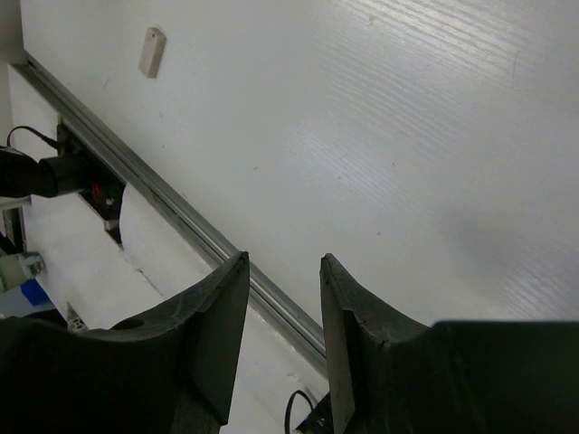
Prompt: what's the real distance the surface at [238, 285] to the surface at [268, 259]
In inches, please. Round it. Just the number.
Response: 11

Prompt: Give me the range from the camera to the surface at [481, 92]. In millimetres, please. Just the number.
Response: 231

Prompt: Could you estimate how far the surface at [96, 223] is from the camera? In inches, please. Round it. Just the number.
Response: 25

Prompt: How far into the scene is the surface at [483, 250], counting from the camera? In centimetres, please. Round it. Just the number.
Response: 26

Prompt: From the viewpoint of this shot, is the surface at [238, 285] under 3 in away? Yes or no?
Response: no

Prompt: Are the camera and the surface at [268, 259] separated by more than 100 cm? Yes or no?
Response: no

